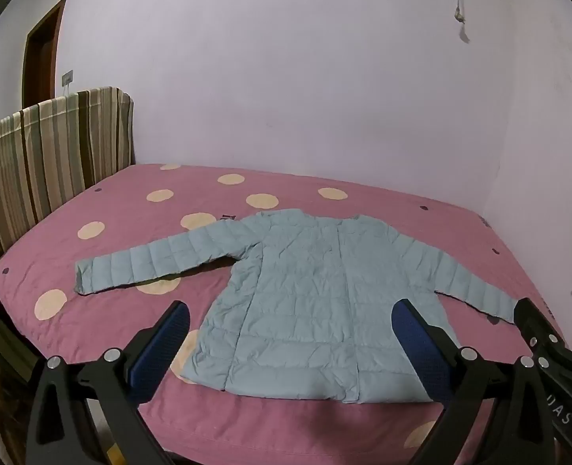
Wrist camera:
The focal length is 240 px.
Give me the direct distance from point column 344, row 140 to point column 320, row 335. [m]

About 0.799 m

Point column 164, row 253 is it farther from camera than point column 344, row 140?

No

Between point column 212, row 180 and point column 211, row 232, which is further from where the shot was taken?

Point column 212, row 180

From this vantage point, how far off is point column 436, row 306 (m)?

About 0.429 m

